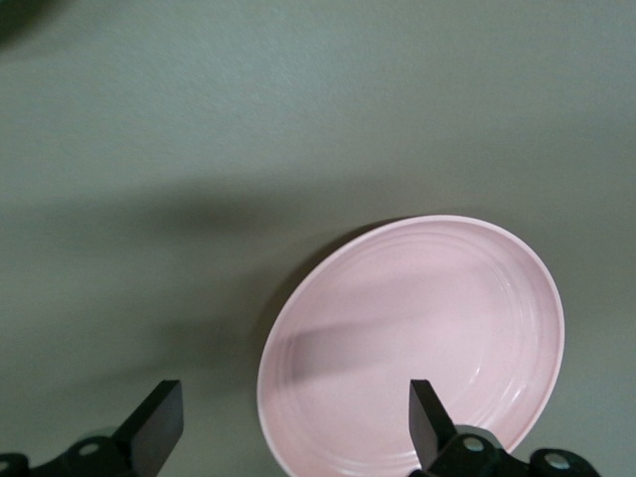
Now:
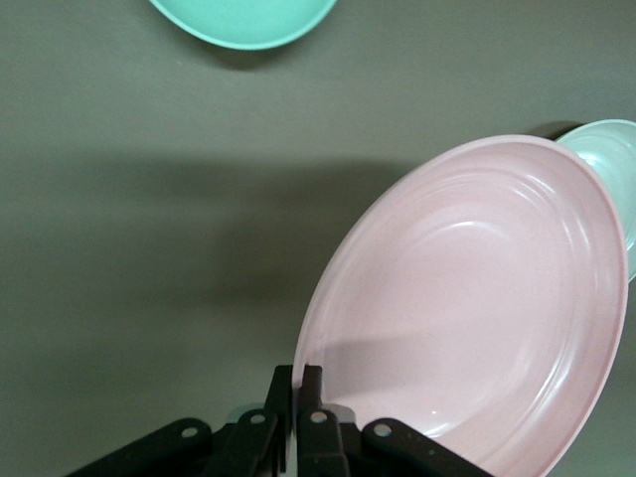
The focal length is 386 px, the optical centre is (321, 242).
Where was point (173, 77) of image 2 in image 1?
out of view
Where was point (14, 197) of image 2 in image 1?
[347, 113]
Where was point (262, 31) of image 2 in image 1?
out of view
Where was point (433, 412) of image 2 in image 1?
out of view
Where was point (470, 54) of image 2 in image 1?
out of view
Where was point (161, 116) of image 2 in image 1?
out of view
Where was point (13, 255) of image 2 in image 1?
[345, 196]
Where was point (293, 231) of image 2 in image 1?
out of view
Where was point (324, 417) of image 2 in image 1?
on the gripper
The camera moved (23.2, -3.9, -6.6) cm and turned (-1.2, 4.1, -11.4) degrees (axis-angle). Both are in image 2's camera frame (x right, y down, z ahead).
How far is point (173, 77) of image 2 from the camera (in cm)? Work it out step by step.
Same point in image 1: out of view, so can't triangulate
Estimated depth ≈ 27.3 cm
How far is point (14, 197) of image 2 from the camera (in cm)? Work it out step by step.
Same point in image 1: (347, 113)
Lens distortion: small
Without the rotation = (347, 113) rotated by (1.2, -4.1, 11.4) degrees = (345, 110)
Disparity in x = 345 - 14 = 331 px
Pixels from centre = 345 - 321 = 24 px
Depth = (focal length · move right - pixels from centre · move ahead) / disparity = (386 · 23.2 - 24 · (-6.6)) / 331 = (8955.2 - (-158.4)) / 331 = 9113.6 / 331 = 27.5 cm
